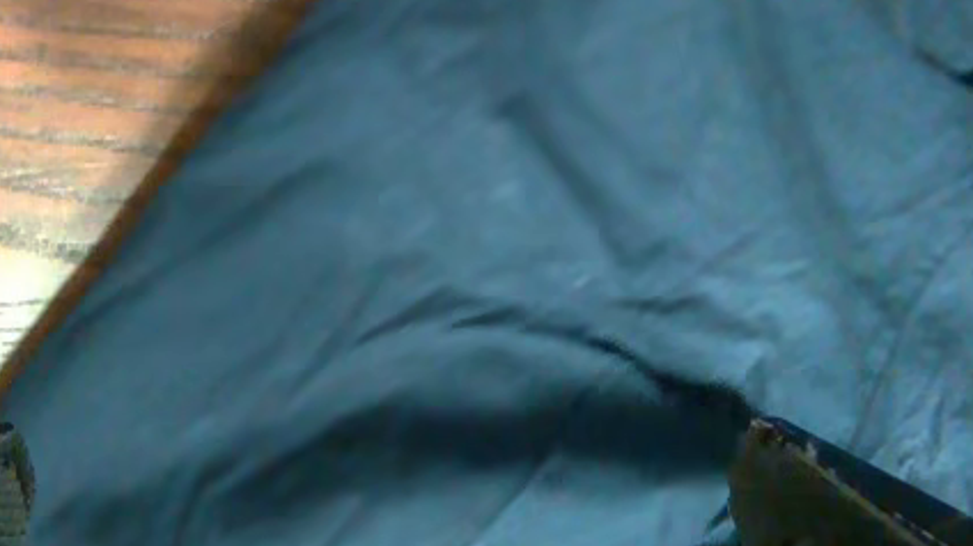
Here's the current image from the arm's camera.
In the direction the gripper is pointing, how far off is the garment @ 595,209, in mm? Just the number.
141

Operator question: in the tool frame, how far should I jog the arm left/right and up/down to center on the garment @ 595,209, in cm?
6.7 to the right, then 3.6 down

